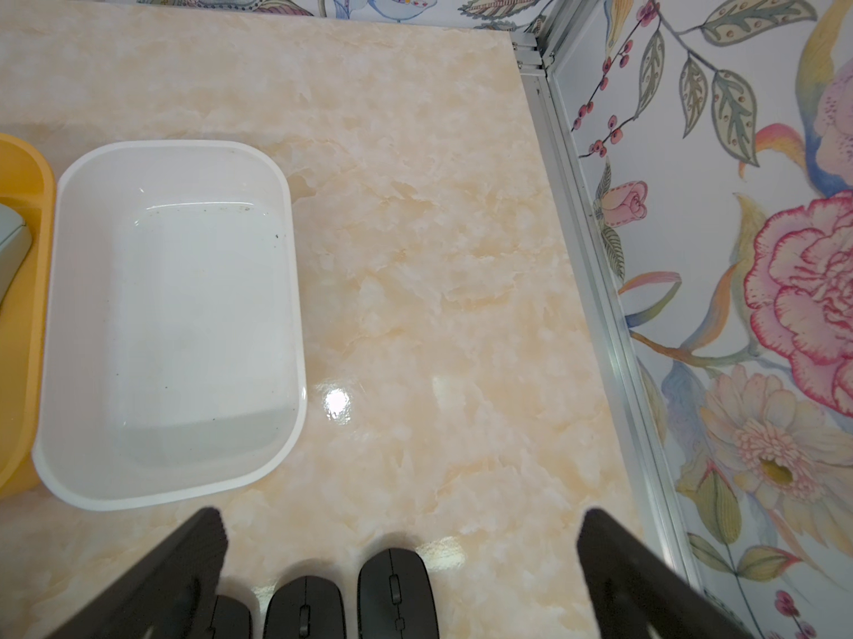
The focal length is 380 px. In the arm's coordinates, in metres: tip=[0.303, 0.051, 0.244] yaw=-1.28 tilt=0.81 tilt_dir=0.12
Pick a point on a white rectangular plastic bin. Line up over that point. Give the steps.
White rectangular plastic bin: at (202, 180)
Spot straight below the gripper: (353, 482)
Offset right in the picture: about -0.145 m
Offset up in the picture: about 0.231 m
Picture right, in the arm's axes = (cos(yaw), sin(yaw)) = (cos(-1.28), sin(-1.28)) = (0.287, -0.958)
Picture up, in the arm's axes = (-sin(yaw), cos(yaw)) = (0.958, 0.287)
Move = offset right * picture right + offset up * picture up = -0.145 * (0.287, -0.958) + 0.231 * (0.958, 0.287) = (0.180, 0.205) m
Target = tip + move = (0.303, 0.051) + (0.180, 0.205) = (0.483, 0.256) m
Distance to move = sqrt(0.180^2 + 0.205^2) = 0.273 m
Lined up before the move (within 0.02 m)? 0.273 >= 0.02, so no
